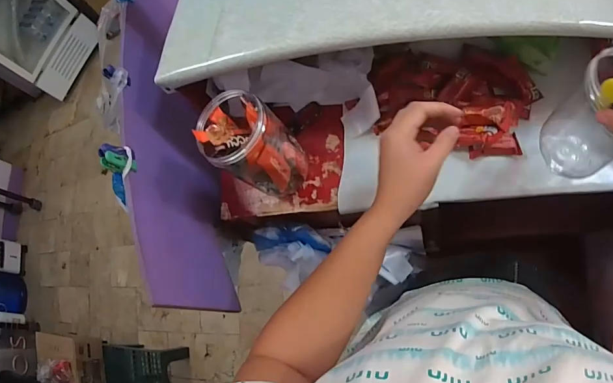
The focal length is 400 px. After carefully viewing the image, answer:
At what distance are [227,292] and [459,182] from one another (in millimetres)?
379

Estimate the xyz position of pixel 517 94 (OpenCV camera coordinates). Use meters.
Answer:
(0.299, -0.149, 0.516)

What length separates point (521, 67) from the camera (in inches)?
20.50

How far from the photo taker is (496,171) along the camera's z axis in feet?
1.706

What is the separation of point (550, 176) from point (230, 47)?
1.563 ft

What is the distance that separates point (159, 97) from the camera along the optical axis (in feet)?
1.950

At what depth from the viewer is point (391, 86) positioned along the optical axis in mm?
596

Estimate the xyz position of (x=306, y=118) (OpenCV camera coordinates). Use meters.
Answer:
(-0.003, -0.119, 0.658)

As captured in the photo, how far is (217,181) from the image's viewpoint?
2.217 feet

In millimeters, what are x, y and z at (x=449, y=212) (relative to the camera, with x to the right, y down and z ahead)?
(327, 47, 876)

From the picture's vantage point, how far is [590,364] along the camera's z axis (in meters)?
0.196

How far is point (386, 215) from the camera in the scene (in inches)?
15.69

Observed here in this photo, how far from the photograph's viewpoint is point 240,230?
2.328 ft

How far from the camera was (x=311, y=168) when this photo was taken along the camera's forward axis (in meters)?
0.627
